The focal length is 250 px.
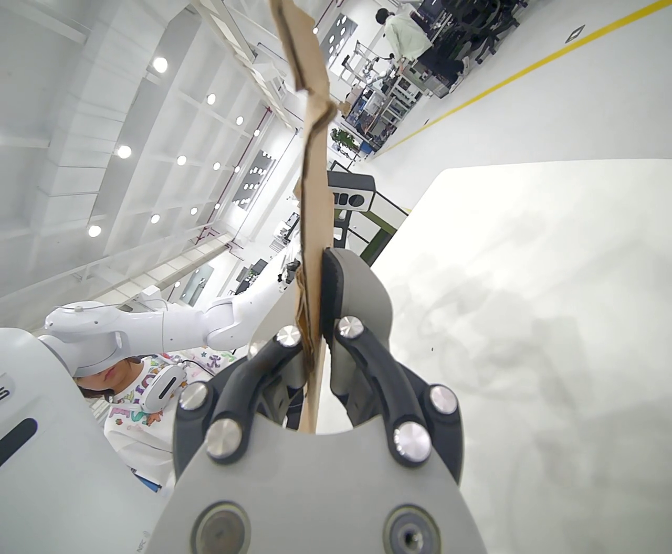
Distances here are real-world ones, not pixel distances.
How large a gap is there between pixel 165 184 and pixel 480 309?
6051 mm

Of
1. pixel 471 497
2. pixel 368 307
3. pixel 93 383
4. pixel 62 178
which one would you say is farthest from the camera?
pixel 62 178

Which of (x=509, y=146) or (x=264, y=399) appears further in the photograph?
(x=509, y=146)

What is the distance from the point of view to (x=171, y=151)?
15.460ft

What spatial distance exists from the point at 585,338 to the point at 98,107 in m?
4.97

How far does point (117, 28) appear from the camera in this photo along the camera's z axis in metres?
2.64

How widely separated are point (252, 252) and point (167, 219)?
197.9 centimetres

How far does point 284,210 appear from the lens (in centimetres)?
601.9

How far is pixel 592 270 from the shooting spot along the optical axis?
20.4 centimetres

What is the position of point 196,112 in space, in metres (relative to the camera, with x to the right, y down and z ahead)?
(-2.543, -2.810, 4.594)

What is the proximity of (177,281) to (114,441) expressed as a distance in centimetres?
573.4

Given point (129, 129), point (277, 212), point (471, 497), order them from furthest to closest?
point (277, 212) > point (129, 129) > point (471, 497)

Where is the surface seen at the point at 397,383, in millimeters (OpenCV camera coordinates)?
(18, 33, 67)

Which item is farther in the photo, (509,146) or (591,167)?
(509,146)

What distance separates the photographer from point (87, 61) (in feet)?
8.65

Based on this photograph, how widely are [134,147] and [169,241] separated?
2.20 m

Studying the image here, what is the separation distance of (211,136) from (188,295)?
3.69 metres

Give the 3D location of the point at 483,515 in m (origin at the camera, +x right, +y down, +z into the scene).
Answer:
(0.120, 0.200, 0.175)

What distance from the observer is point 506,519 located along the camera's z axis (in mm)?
160

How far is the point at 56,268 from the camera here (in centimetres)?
381.8

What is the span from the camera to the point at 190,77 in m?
4.02

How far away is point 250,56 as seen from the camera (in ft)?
13.31

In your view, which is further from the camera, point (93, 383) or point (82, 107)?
point (82, 107)
